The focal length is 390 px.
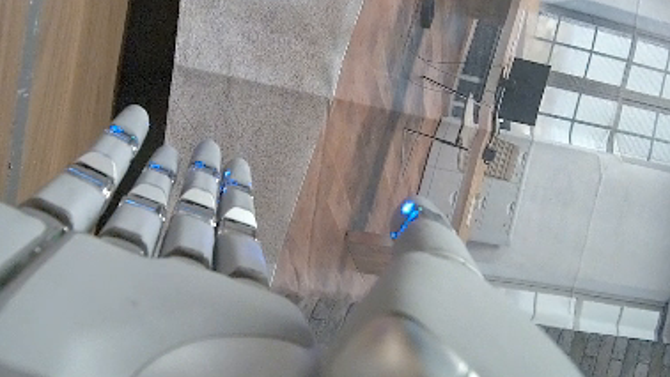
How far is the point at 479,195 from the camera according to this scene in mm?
580

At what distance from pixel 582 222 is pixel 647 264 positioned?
0.13 m

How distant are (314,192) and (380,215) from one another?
0.09 m

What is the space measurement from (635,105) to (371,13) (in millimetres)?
403

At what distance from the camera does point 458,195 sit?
0.57 m

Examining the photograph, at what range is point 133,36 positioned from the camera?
1.458 ft

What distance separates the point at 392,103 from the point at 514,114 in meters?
0.17

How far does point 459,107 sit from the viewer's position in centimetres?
55.0

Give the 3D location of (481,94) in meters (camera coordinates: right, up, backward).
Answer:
(0.184, 0.116, -0.557)

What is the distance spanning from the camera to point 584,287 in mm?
659

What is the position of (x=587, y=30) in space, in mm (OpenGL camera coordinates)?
(328, 198, -593)

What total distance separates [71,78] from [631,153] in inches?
28.45

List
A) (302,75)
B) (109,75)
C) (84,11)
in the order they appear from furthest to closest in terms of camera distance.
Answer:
(302,75)
(109,75)
(84,11)

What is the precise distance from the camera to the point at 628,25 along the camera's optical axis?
612 mm

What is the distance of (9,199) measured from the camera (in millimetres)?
221

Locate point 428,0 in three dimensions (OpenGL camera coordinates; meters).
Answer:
(0.111, 0.219, -0.512)

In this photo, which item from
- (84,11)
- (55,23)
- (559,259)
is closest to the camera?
(55,23)

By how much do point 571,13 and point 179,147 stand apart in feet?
1.76

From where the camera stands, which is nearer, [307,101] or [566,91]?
[307,101]

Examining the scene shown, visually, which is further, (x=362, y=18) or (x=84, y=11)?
(x=362, y=18)

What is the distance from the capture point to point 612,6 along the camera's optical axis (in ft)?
1.97

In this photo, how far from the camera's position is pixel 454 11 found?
52.6 centimetres

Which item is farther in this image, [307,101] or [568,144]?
[568,144]
